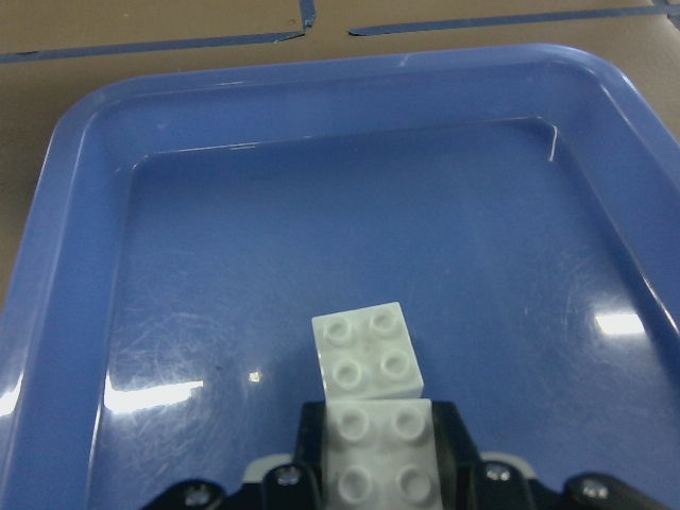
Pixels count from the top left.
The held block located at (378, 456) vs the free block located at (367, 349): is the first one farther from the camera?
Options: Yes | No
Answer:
No
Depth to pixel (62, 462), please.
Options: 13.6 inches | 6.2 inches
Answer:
6.2 inches
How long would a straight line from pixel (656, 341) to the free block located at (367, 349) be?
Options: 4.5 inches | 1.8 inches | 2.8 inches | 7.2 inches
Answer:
4.5 inches
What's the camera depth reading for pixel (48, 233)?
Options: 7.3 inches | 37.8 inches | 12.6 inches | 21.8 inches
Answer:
7.3 inches
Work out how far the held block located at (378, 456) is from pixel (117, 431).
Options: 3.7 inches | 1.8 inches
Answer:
3.7 inches
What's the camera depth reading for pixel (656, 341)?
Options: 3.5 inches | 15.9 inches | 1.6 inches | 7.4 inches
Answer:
7.4 inches
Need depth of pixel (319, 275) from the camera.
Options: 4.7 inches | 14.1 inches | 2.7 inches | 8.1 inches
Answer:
8.1 inches
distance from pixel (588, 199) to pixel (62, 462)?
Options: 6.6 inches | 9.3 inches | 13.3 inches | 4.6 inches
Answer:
9.3 inches
